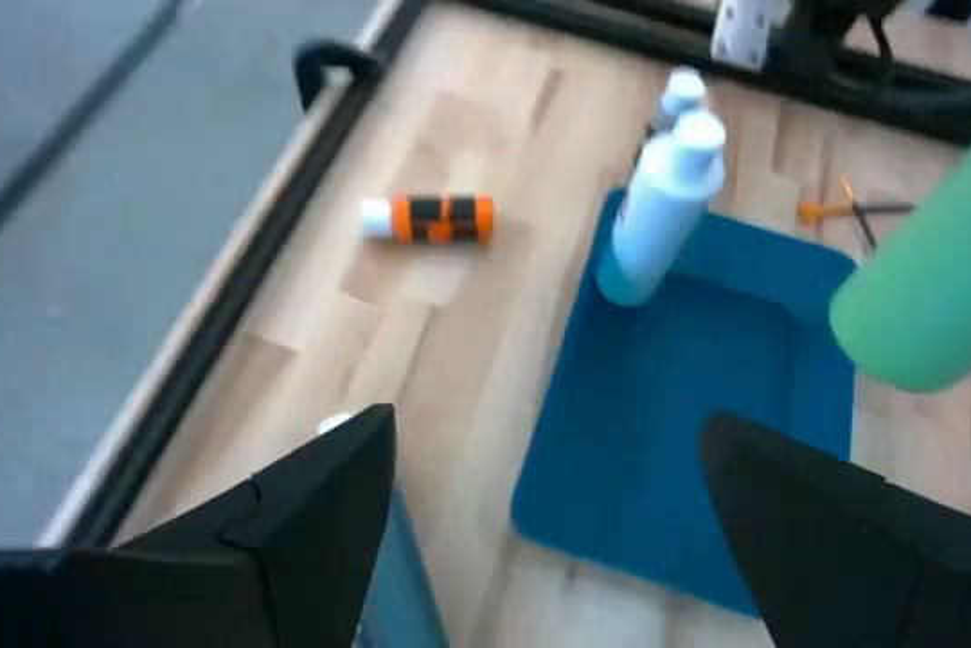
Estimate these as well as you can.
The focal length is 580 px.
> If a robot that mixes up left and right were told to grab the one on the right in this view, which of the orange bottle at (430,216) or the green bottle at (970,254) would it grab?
The orange bottle
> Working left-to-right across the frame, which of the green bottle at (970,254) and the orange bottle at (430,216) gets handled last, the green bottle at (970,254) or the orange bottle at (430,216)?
The green bottle
